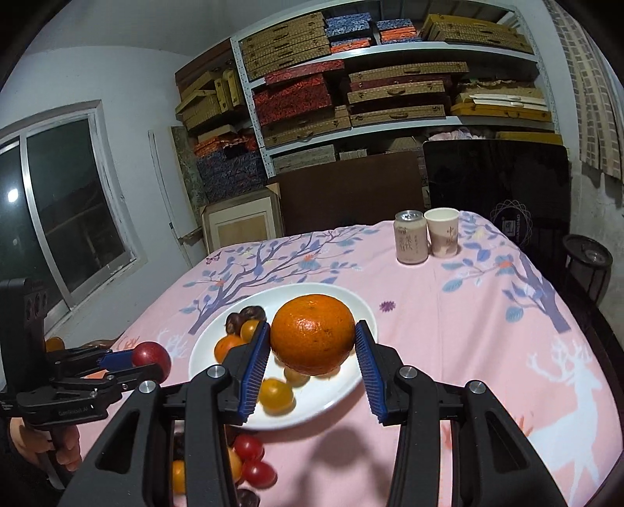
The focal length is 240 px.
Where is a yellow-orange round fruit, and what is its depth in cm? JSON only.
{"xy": [312, 330], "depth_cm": 10.6}
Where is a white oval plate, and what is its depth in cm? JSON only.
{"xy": [319, 395], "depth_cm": 23.5}
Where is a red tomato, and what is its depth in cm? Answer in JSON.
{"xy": [248, 447], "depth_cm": 17.6}
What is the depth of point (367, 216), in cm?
130.9
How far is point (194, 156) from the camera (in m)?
1.548
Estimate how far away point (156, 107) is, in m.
1.173
